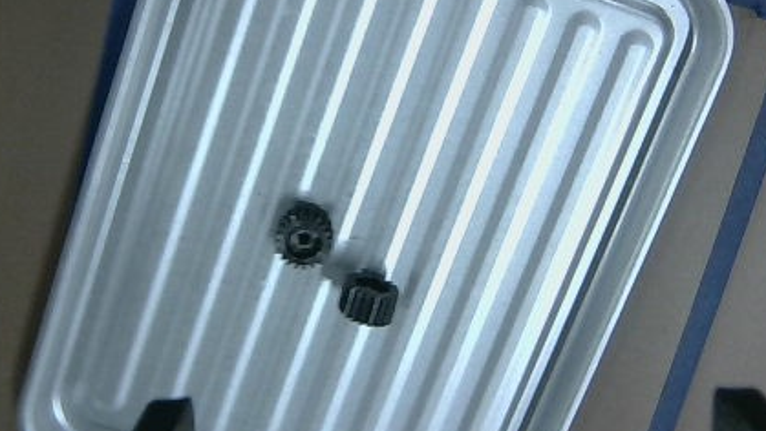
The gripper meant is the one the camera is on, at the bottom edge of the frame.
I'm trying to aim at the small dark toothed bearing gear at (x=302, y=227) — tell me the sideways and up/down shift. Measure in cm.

4 to the left, 0 up

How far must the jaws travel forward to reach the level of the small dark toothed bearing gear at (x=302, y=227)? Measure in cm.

14

